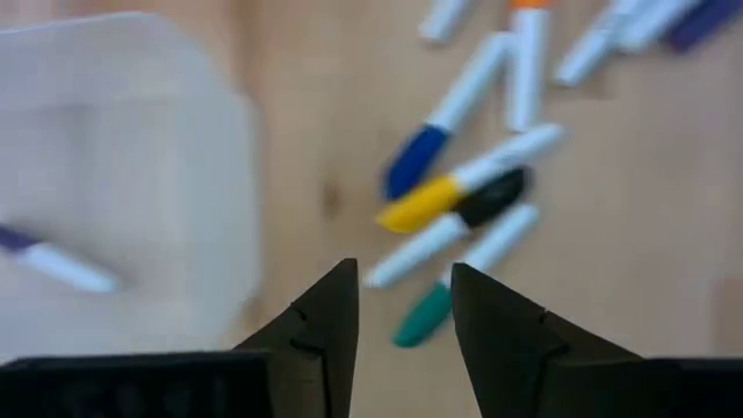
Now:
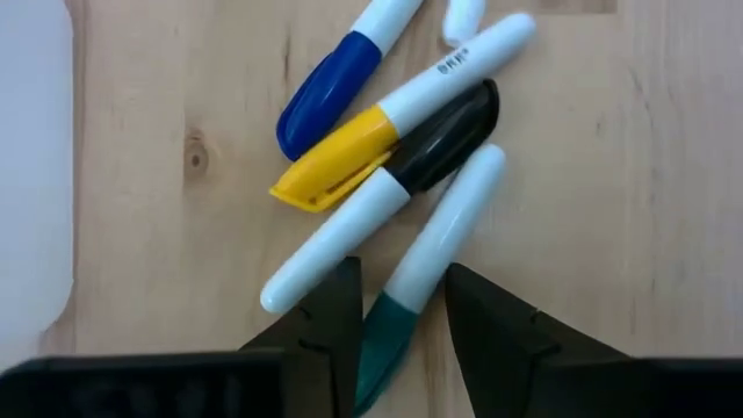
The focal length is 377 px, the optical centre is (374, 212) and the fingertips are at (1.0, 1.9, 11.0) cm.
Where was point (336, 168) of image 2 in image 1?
[422, 212]
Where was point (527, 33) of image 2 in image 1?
[556, 139]
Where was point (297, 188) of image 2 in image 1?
[393, 221]
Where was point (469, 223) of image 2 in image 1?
[507, 250]
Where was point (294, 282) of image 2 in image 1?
[391, 273]
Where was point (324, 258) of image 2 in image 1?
[412, 262]
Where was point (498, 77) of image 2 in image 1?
[534, 160]
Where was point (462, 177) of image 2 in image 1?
[506, 221]
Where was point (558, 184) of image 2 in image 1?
[573, 225]
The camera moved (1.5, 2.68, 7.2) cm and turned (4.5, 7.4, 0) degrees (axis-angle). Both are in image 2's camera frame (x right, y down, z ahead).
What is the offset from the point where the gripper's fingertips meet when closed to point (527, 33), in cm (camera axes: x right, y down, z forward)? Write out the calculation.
Same point in image 1: (556, 139)
Lens distortion: small
With the camera's turn undone = (556, 139) rotated by (-4.5, -7.4, 0) degrees = (497, 172)
Parallax in y = 172 − 33 = 139 px
Pixels from centre = 172 − 212 = -40 px
Depth = (focal length × move down − pixels from centre × move ahead) ÷ parallax = (377 × 2.68 − (-40) × 7.2) ÷ 139 = (1010.36 − (-288)) ÷ 139 = 1298.36 ÷ 139 = 9.3 cm
Right of the camera = (x − centre x) × depth ÷ focal length = (527 − 374) × 9.3 ÷ 377 = 3.8 cm
Down from the camera = (y − centre y) × depth ÷ focal length = (33 − 212) × 9.3 ÷ 377 = -4.4 cm
From the fingertips = (right, down, depth) − fingertips = (3.8, -4.4, 9.3) − (1.0, 1.9, 11.0) = (2.8, -6.3, -1.7) cm
Would the fingertips close on that exact spot? no
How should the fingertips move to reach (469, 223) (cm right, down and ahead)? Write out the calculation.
Same point in image 1: (507, 250)
Lens distortion: small
With the camera's turn undone = (507, 250) rotated by (-4.5, -7.4, 0) degrees = (455, 278)
Parallax in y = 278 − 223 = 55 px
Pixels from centre = 278 − 212 = 66 px
Depth = (focal length × move down − pixels from centre × move ahead) ÷ parallax = (377 × 2.68 − 66 × 7.2) ÷ 55 = (1010.36 − 475.2) ÷ 55 = 535.16 ÷ 55 = 9.7 cm
Right of the camera = (x − centre x) × depth ÷ focal length = (469 − 374) × 9.7 ÷ 377 = 2.4 cm
Down from the camera = (y − centre y) × depth ÷ focal length = (223 − 212) × 9.7 ÷ 377 = 0.3 cm
From the fingertips = (right, down, depth) − fingertips = (2.4, 0.3, 9.7) − (1.0, 1.9, 11.0) = (1.4, -1.6, -1.3) cm
Would the fingertips close on that exact spot? no
